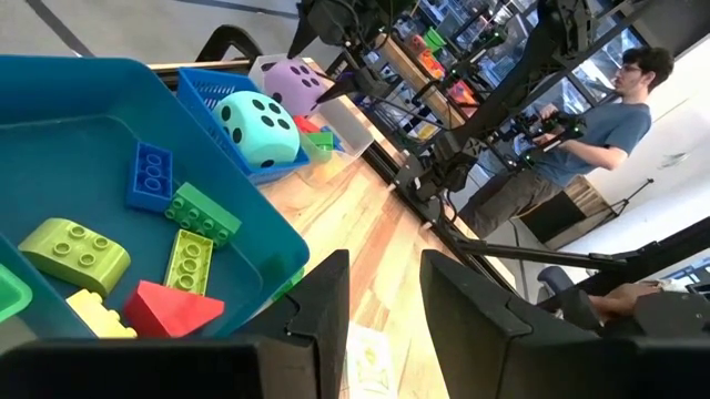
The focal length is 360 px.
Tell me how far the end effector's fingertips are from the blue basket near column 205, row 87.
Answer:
Approximately 41.1 cm.
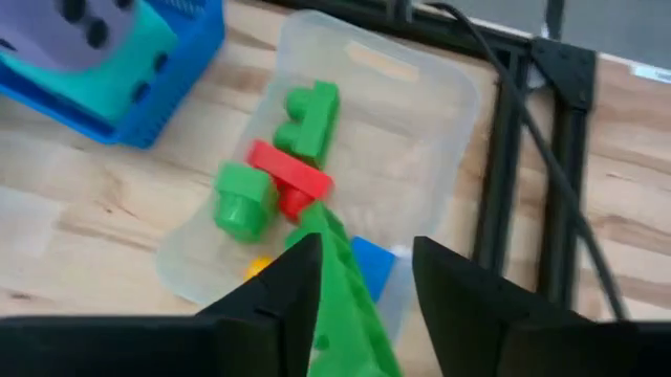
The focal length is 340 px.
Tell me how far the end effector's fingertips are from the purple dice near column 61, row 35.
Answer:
Approximately 19.1 cm.
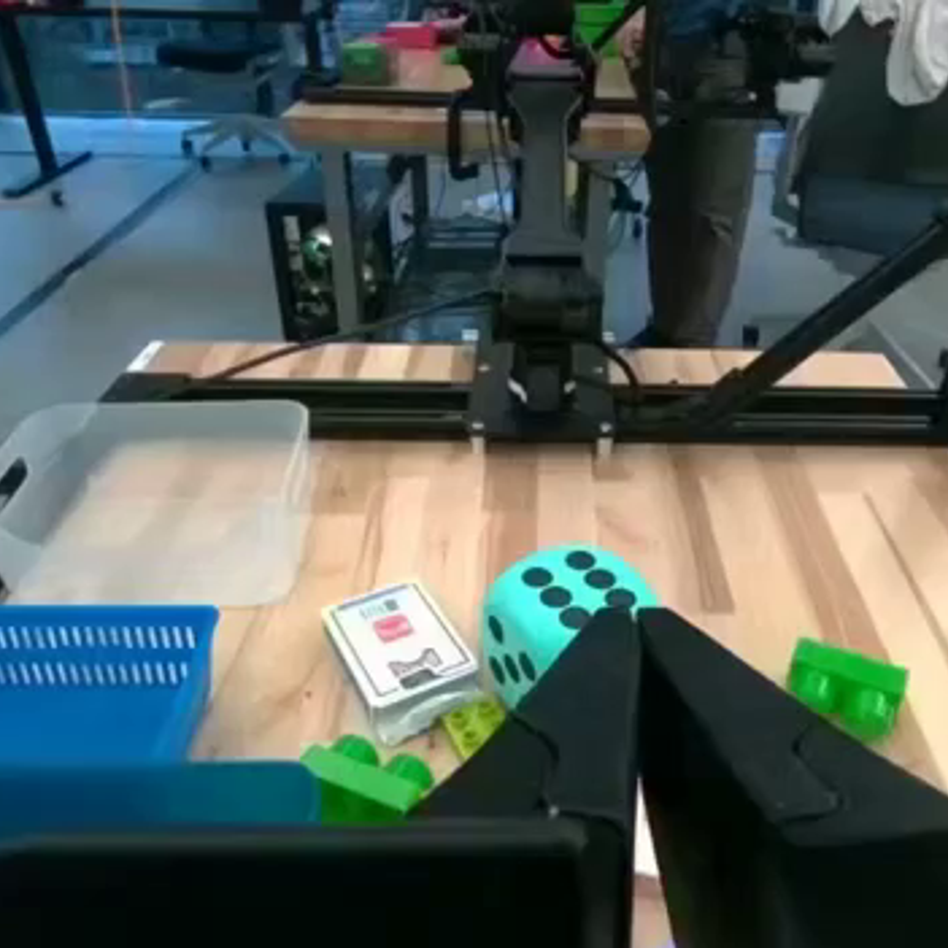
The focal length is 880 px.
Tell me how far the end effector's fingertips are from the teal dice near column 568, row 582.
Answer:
Approximately 37.0 cm.
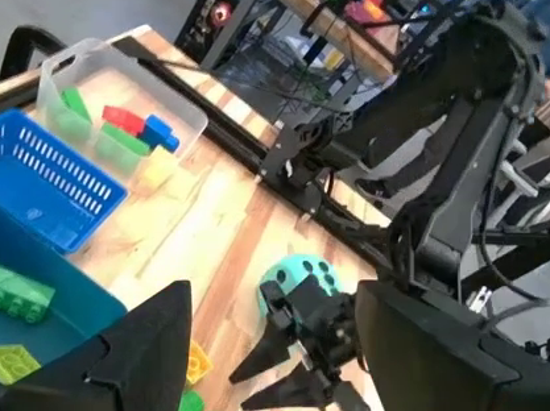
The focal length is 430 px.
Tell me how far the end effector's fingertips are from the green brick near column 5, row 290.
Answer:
Approximately 33.0 cm.
